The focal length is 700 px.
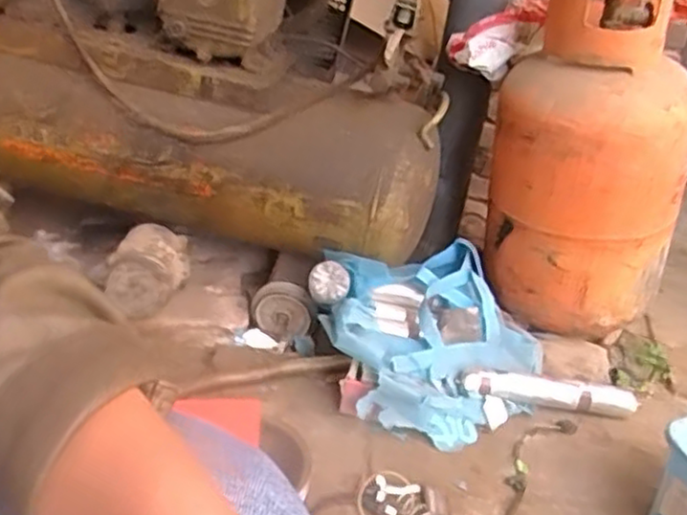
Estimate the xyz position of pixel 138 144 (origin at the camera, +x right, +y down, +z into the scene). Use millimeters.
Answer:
(-323, -179, 1108)

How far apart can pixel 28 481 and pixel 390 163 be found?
867 millimetres

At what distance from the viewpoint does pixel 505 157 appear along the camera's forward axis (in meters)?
1.128

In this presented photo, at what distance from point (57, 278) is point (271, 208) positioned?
796 millimetres

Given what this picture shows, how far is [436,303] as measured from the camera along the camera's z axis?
1141mm

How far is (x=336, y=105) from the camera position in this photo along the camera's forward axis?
109.8cm

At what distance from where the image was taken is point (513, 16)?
3.810 feet

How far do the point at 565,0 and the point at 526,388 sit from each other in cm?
57.8

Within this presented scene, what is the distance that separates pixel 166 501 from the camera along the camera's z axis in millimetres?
237

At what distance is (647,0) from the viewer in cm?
99.0

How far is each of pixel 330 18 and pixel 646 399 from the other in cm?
84.8

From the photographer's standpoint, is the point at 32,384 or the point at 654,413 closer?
the point at 32,384

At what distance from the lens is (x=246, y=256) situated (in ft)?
4.423

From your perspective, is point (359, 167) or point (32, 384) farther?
point (359, 167)

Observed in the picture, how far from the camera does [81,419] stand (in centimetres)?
27.0

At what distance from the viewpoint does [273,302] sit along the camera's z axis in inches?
46.64

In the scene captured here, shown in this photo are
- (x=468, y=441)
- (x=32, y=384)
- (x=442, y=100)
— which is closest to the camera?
(x=32, y=384)

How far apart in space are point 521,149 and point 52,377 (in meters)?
0.924

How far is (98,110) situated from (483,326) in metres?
0.700

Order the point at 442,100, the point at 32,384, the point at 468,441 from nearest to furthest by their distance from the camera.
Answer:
the point at 32,384
the point at 468,441
the point at 442,100

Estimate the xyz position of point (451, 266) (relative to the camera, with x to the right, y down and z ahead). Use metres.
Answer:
(0.183, 0.015, 1.194)

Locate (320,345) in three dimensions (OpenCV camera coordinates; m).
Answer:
(-0.040, 0.150, 1.201)

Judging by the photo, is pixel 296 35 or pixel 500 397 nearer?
pixel 500 397
